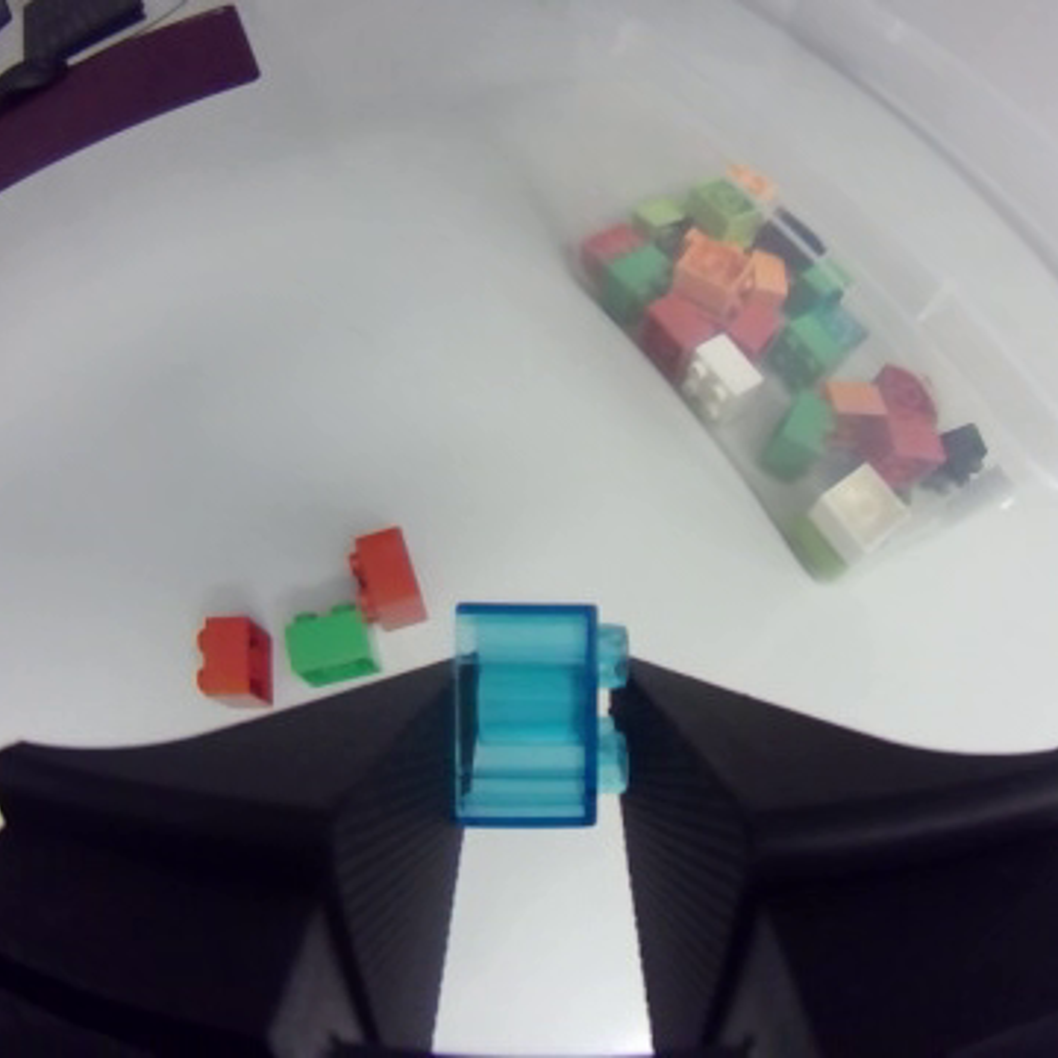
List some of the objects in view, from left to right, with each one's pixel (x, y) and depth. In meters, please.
1. orange toy brick: [236, 668], 0.227 m
2. green toy brick: [333, 648], 0.235 m
3. orange toy brick: [389, 589], 0.247 m
4. red toy brick: [618, 239], 0.308 m
5. green toy brick: [639, 277], 0.311 m
6. green toy brick: [659, 221], 0.268 m
7. red toy brick: [674, 327], 0.307 m
8. orange toy brick: [709, 274], 0.258 m
9. white toy brick: [718, 377], 0.295 m
10. green toy brick: [724, 210], 0.225 m
11. red toy brick: [756, 324], 0.249 m
12. green toy brick: [803, 351], 0.229 m
13. green toy brick: [806, 427], 0.251 m
14. green toy brick: [821, 283], 0.202 m
15. white toy brick: [859, 509], 0.243 m
16. red toy brick: [906, 395], 0.190 m

